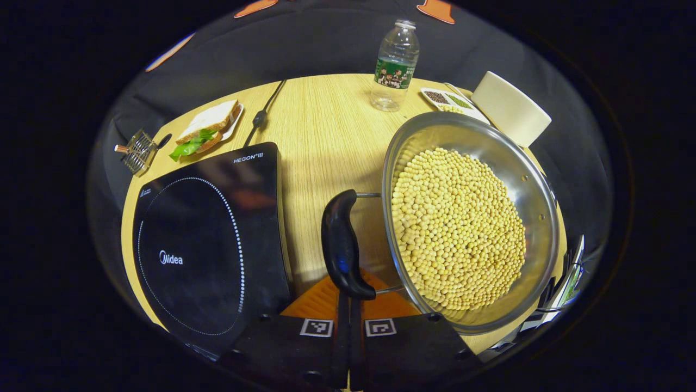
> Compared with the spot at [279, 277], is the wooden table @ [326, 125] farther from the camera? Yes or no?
yes
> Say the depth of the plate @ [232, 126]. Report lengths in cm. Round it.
It's roughly 20 cm from the lens.
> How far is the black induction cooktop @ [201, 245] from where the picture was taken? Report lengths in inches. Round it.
The camera is 4 in from the black induction cooktop @ [201, 245].
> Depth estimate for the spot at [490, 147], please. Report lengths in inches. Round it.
About 6 in from the camera.
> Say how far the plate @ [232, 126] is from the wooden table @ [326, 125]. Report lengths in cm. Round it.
It's about 14 cm.
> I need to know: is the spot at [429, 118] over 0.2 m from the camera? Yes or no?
no
